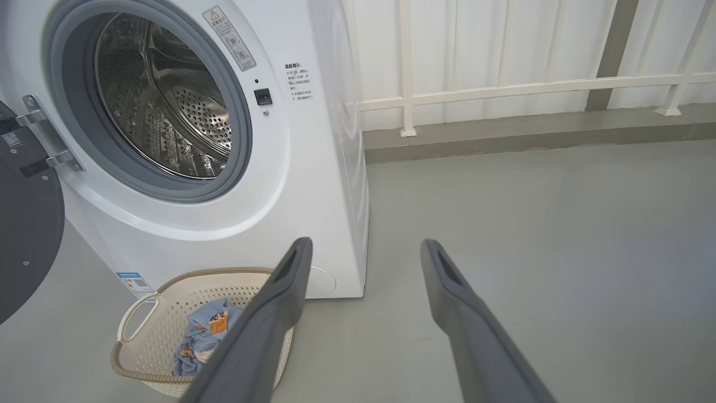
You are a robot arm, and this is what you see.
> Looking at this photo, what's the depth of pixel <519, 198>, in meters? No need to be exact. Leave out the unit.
0.84
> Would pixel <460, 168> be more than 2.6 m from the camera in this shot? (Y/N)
N
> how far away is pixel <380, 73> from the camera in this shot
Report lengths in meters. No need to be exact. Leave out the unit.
1.09
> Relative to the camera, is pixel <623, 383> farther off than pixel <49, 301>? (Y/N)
N
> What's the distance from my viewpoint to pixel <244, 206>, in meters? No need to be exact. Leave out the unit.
0.50
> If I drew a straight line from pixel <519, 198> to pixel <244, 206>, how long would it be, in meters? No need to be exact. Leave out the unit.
0.78
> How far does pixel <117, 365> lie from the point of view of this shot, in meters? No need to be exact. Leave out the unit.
0.42
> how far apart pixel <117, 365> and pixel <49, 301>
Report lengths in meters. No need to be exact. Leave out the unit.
0.60
